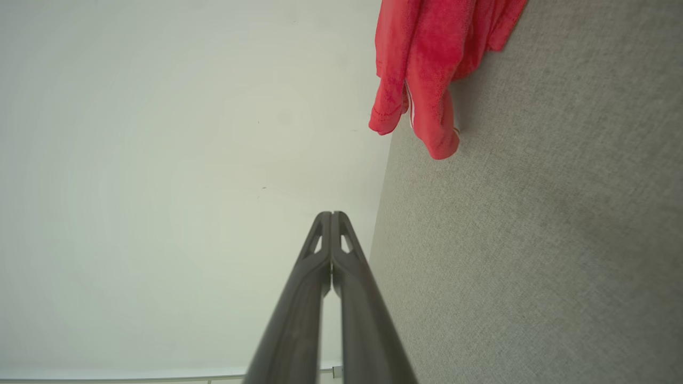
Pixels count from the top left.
Which one is deeper in the image, the spot at pixel (492, 250) or the spot at pixel (581, 155)?
=> It would be the spot at pixel (492, 250).
The spot at pixel (220, 304) or the spot at pixel (559, 116): which one is farther away from the camera?
=> The spot at pixel (220, 304) is farther.
Could you work out the distance between the spot at pixel (559, 116) and the spot at pixel (581, 155)?
=> ~2.4 centimetres
Answer this for the image: the spot at pixel (408, 40) closer to the camera than the spot at pixel (139, 36)?
=> Yep
